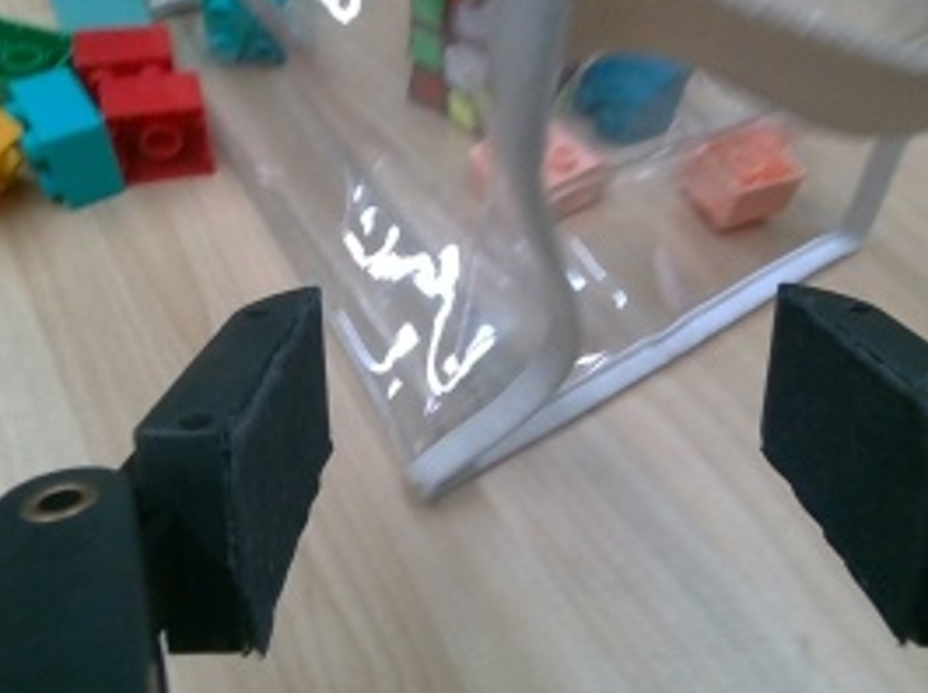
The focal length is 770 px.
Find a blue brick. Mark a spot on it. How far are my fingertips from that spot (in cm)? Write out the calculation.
Where the fingertips would meet: pixel (542, 328), depth ≈ 11.2 cm
Blue brick: pixel (68, 152), depth ≈ 23.8 cm
Forward = object depth − fingertip depth = 23.8 − 11.2 = 12.6 cm
Right of the fingertips ≈ -13.9 cm
Down from the fingertips ≈ -4.8 cm
Distance = √(forward² + right² + down²) = √(12.6² + (-13.9)² + (-4.8)²) = 19.4 cm
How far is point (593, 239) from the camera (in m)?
0.281
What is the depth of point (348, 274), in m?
0.256
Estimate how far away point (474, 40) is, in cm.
27.6
